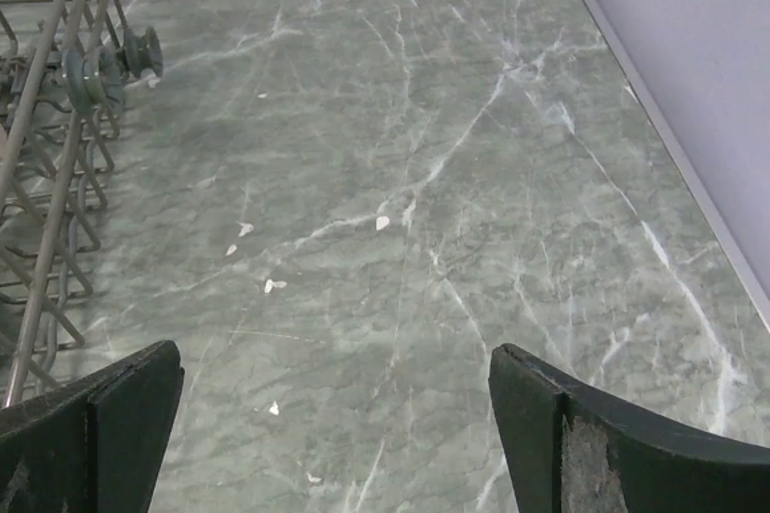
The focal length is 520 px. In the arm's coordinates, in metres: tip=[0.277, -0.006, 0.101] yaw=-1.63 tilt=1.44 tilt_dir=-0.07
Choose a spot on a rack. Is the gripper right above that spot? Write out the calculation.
Rack: at (15, 239)
Going straight down, the gripper lands at: (342, 444)
Offset right in the picture ≈ -0.181 m
Offset up in the picture ≈ 0.107 m
Picture right, in the arm's axes = (cos(yaw), sin(yaw)) = (cos(-1.63), sin(-1.63)) = (-0.059, -0.998)
Picture up, in the arm's axes = (-sin(yaw), cos(yaw)) = (0.998, -0.059)
Move = offset right * picture right + offset up * picture up = -0.181 * (-0.059, -0.998) + 0.107 * (0.998, -0.059) = (0.117, 0.174) m
Target = tip + move = (0.277, -0.006) + (0.117, 0.174) = (0.394, 0.168) m
Length of the move = sqrt(0.117^2 + 0.174^2) = 0.210 m
Lined up (within 0.02 m)? 0.210 >= 0.02, so no
